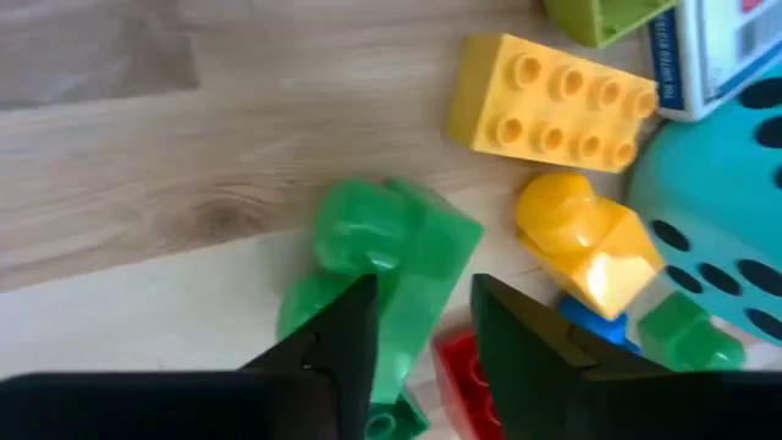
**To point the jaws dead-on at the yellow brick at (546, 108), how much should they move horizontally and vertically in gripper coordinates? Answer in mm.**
35 mm right / 48 mm up

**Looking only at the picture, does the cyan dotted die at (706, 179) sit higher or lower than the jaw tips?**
Higher

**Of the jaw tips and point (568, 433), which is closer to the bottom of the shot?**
Point (568, 433)

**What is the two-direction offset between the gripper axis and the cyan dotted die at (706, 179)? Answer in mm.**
99 mm right / 23 mm up

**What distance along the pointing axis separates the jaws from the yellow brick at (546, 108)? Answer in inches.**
About 1.0 in

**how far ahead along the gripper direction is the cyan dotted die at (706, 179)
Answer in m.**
About 0.038 m

